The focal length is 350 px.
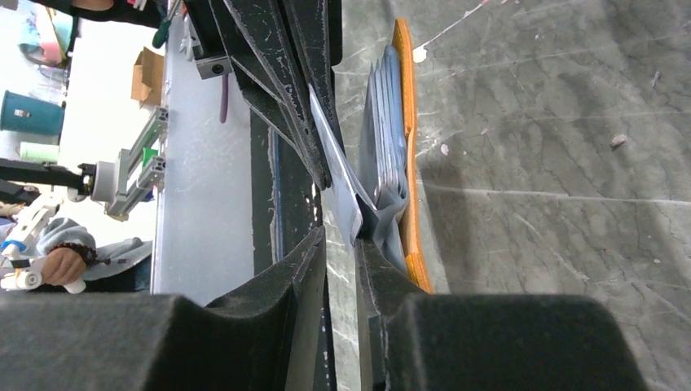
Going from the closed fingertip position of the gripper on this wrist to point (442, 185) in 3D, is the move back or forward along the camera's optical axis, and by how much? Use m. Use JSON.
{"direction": "forward", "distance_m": 0.083}

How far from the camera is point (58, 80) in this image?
8.021ft

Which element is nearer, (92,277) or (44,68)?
(92,277)

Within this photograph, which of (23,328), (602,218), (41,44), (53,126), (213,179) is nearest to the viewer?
(23,328)

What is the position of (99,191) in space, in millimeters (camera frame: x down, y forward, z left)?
(-7, 912, 656)

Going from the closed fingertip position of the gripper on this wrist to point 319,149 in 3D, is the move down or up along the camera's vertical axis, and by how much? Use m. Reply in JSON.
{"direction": "up", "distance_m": 0.037}

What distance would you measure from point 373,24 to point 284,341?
0.982 feet

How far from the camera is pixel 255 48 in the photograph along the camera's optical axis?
136mm

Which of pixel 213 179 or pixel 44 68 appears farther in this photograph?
pixel 44 68

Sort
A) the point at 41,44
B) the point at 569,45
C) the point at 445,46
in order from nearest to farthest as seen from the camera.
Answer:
the point at 569,45, the point at 445,46, the point at 41,44

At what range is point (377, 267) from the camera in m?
0.099

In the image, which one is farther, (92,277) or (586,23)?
(92,277)

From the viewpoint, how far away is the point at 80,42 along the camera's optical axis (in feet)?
8.316

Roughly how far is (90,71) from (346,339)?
3.051 metres

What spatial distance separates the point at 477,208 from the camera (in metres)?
0.213

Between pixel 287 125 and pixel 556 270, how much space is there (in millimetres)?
152

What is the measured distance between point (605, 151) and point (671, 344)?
0.281 feet

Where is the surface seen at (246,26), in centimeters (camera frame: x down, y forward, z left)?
(-6.4, 13.4, 4.0)

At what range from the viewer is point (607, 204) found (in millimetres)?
164

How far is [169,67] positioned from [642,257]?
93.4 centimetres

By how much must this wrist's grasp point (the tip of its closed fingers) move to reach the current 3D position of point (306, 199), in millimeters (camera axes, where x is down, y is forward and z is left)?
(-13, 195, 38)

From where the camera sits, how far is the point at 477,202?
0.697 feet

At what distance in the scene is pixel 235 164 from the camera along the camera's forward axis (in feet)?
1.544

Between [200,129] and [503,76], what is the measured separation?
53.1 cm

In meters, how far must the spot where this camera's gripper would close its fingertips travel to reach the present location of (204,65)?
0.115

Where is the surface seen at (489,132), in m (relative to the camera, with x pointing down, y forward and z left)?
(-0.037, 0.213, -0.083)

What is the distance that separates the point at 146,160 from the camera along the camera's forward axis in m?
0.824
